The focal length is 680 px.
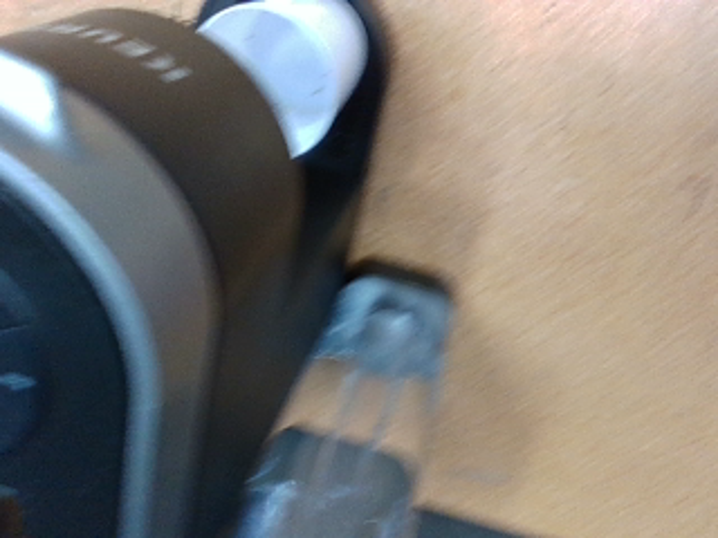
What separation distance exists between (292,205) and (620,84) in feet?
0.81

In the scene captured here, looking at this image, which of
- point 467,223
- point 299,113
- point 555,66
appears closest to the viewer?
point 299,113

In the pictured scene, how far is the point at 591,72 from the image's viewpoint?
1.302 feet

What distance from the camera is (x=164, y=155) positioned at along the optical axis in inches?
6.67

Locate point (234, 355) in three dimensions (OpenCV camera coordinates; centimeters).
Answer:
(-4.3, 2.7, 21.5)

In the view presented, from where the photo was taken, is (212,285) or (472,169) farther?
(472,169)

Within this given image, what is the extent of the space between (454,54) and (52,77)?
30.1 cm

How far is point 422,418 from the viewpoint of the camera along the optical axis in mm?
407

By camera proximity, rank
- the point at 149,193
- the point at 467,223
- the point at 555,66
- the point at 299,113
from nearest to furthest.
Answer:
1. the point at 149,193
2. the point at 299,113
3. the point at 555,66
4. the point at 467,223

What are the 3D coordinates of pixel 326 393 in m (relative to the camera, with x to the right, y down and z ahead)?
(-0.026, 0.073, 0.398)

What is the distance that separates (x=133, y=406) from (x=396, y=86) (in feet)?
1.01

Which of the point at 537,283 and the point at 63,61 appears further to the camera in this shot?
the point at 537,283

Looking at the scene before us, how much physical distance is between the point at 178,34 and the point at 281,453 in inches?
8.08

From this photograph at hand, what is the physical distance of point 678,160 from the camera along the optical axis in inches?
16.16

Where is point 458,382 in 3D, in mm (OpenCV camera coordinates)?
(66, 86, 514)

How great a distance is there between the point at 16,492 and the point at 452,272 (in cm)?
33.5

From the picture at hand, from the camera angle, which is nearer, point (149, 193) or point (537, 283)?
point (149, 193)

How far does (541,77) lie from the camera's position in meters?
0.40

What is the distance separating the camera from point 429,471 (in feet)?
1.83

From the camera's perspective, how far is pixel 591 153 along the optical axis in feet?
1.37

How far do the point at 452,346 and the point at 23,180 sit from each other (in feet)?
1.29

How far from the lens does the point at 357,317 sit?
0.44m

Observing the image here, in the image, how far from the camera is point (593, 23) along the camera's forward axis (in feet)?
1.26
